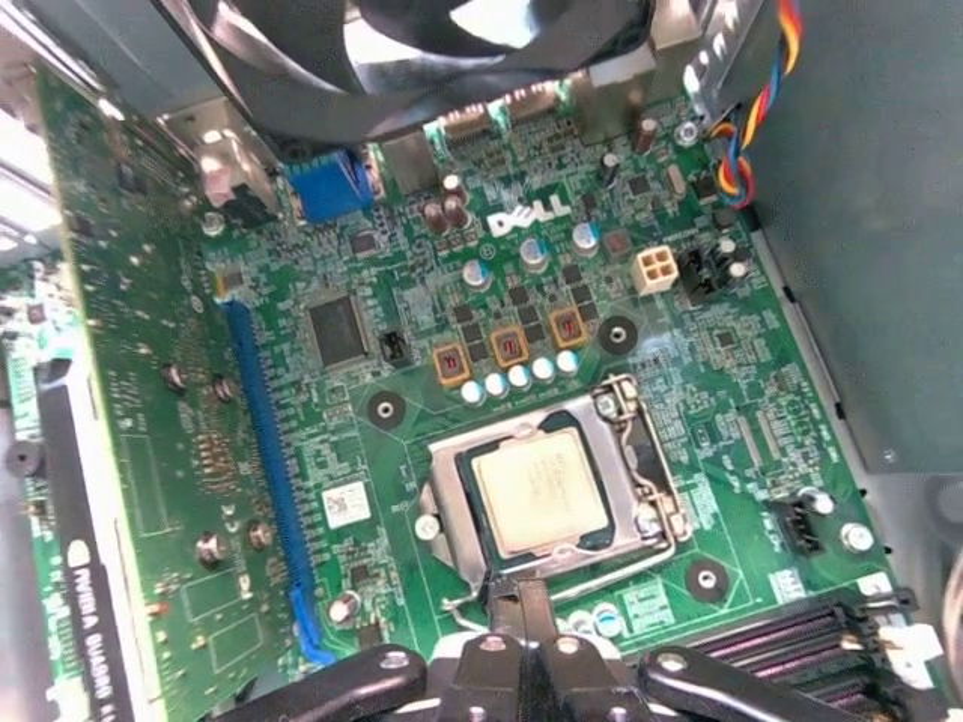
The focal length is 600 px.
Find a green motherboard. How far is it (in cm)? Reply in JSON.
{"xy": [376, 324], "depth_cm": 19.3}
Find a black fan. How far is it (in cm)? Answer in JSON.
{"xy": [325, 74], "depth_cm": 13.2}
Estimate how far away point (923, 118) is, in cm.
12.1
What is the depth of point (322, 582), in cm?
17.9
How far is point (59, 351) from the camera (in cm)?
19.8
